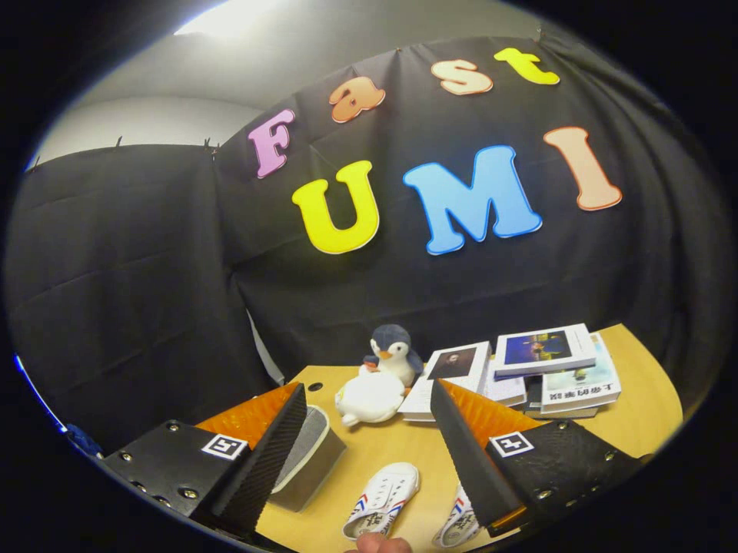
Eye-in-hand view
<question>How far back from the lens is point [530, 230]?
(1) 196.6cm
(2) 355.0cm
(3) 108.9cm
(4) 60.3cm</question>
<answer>4</answer>
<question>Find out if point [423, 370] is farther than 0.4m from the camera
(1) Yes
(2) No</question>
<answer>1</answer>
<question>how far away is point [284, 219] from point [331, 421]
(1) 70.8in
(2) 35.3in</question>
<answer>2</answer>
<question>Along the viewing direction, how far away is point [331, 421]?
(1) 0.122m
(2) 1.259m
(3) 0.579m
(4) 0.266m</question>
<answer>3</answer>
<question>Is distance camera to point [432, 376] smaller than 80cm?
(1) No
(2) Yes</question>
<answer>2</answer>
